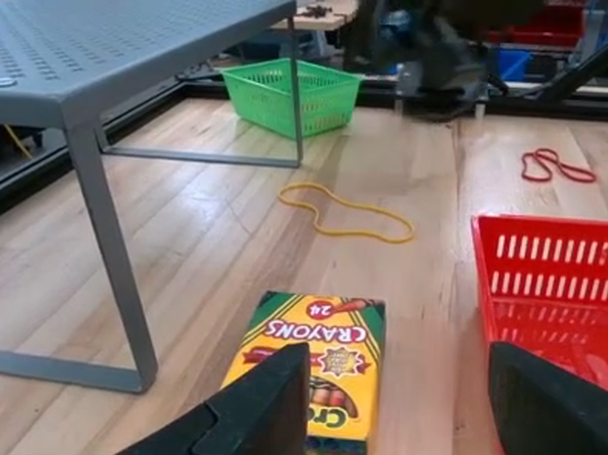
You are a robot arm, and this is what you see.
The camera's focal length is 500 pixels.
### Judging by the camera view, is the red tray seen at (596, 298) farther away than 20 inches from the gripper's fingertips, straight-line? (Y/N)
N

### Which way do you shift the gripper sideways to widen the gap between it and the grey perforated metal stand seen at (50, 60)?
Right

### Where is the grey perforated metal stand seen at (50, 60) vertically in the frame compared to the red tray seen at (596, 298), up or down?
Up

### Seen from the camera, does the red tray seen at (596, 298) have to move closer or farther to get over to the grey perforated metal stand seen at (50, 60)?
Closer

